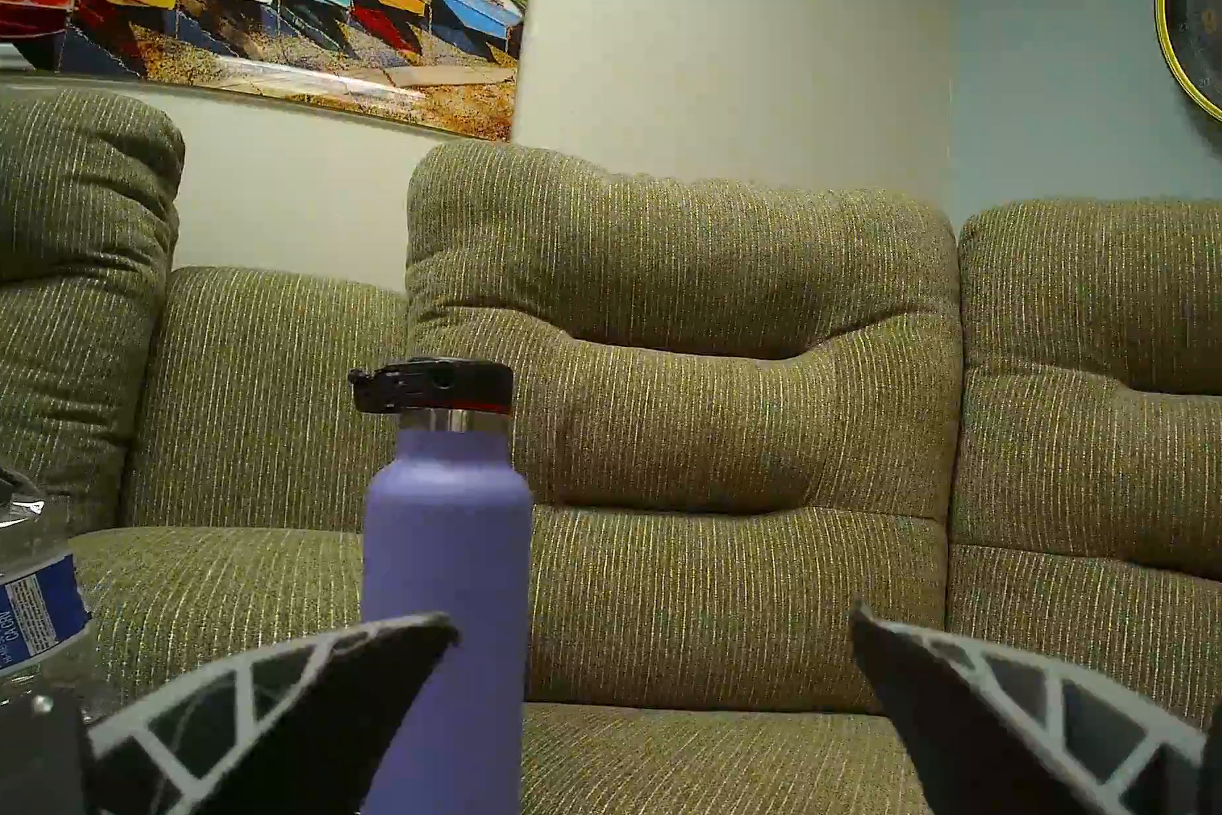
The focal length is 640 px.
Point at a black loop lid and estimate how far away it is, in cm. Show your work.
Location: (417, 383)
Edge pixels: (351, 384), (512, 385)
Span in pixels = √((512 − 351)² + (385 − 384)²) = 161 px
Actual span ≈ 7.1 cm
Distance = focal length × actual span ÷ span in pixels = 640 × 7.1 ÷ 161 = 28.2 cm
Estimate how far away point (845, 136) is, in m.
1.490
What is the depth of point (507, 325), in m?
0.737
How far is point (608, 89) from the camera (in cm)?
123.6
